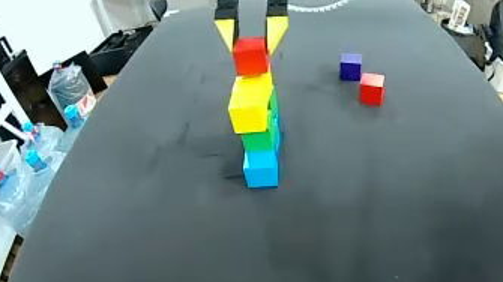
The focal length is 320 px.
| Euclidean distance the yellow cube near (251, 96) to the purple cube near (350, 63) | 206 mm |
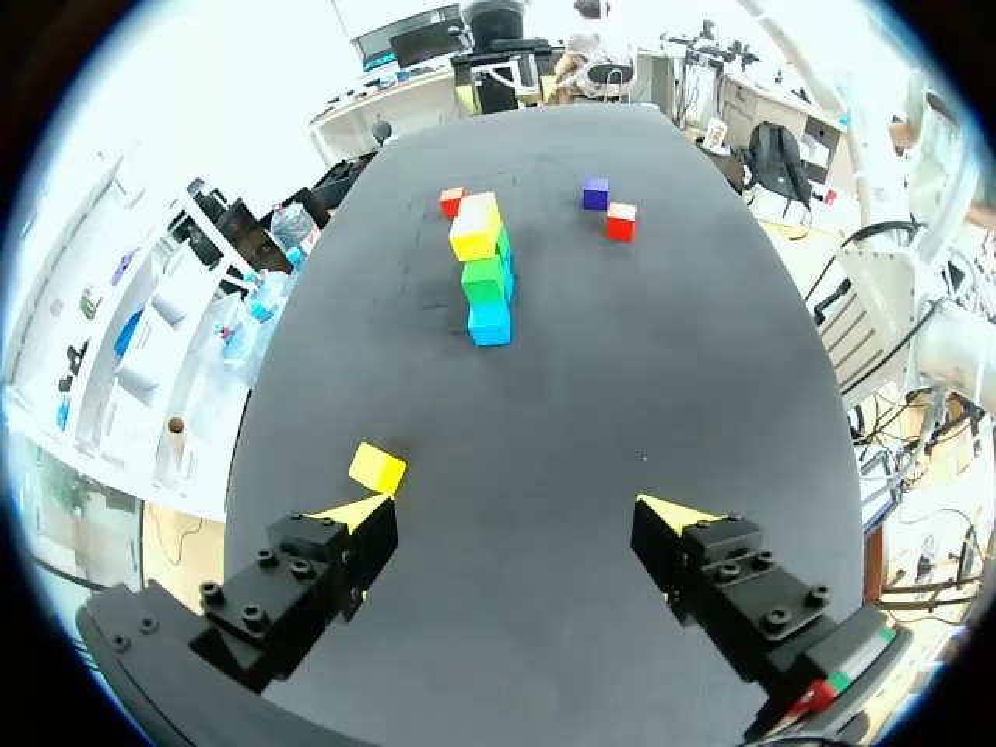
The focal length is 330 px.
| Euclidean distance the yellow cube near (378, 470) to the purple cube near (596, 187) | 378 mm |
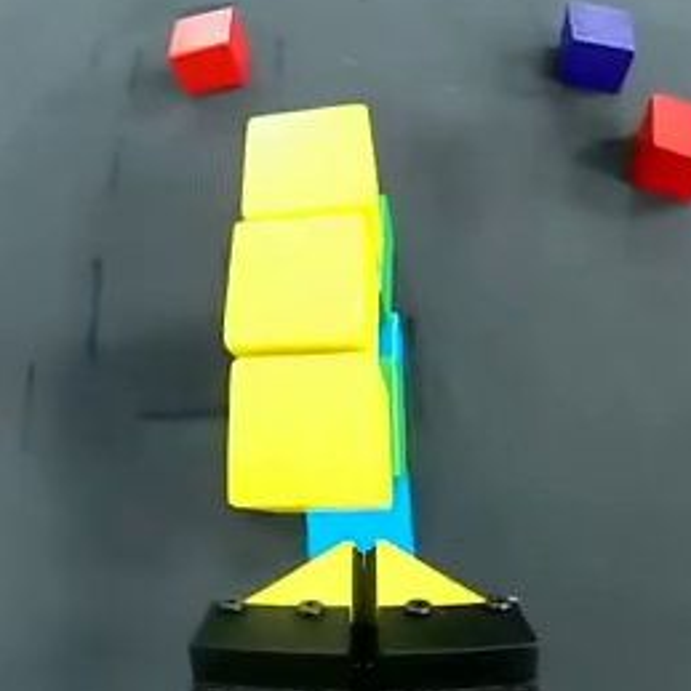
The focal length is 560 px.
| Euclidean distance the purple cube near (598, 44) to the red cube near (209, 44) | 177 mm |
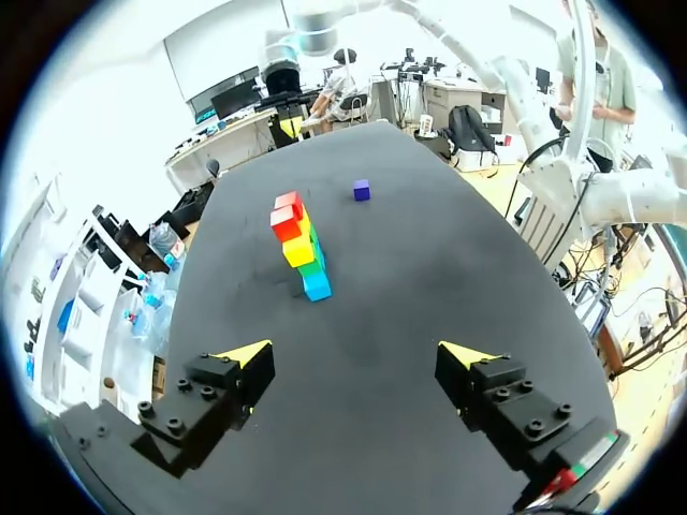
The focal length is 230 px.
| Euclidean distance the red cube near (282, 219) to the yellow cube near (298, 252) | 45 mm |
